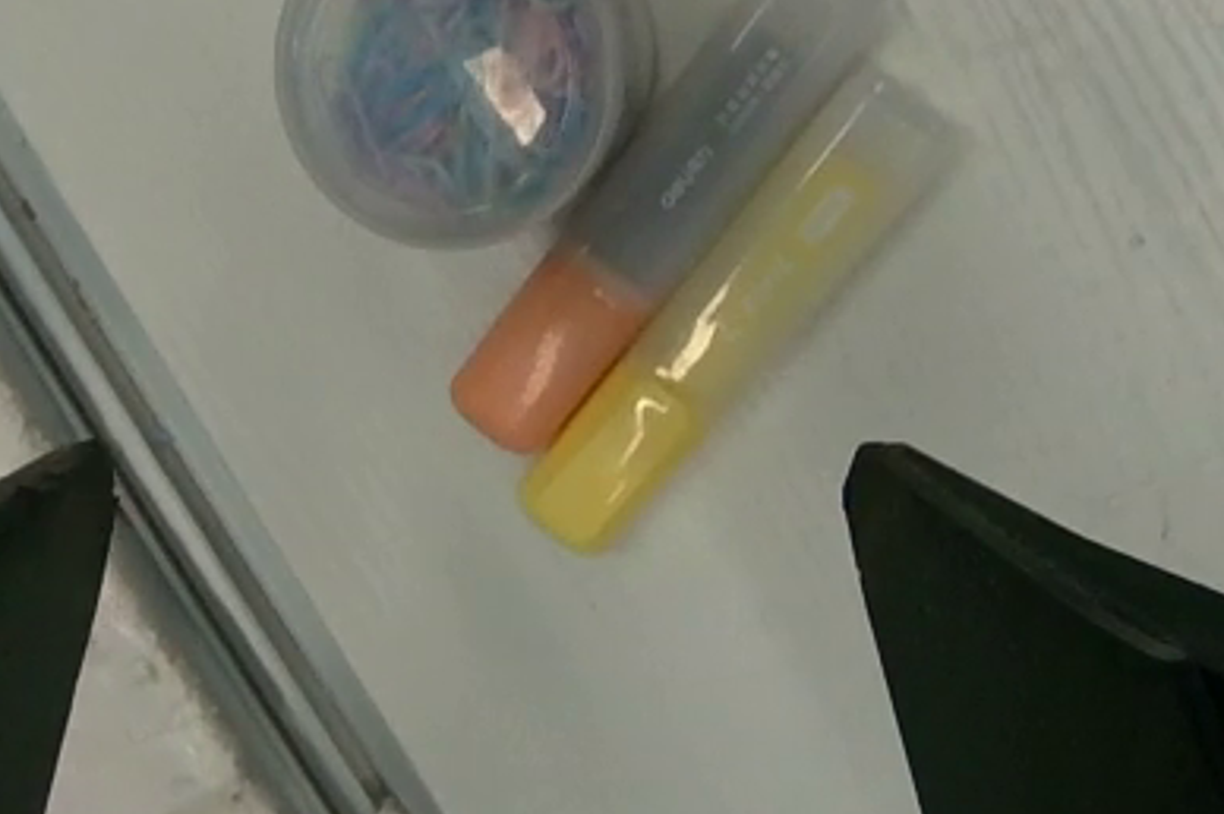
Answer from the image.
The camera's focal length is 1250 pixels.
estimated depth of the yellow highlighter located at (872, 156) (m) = 0.235
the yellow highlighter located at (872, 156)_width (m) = 0.024
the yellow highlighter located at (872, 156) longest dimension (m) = 0.113
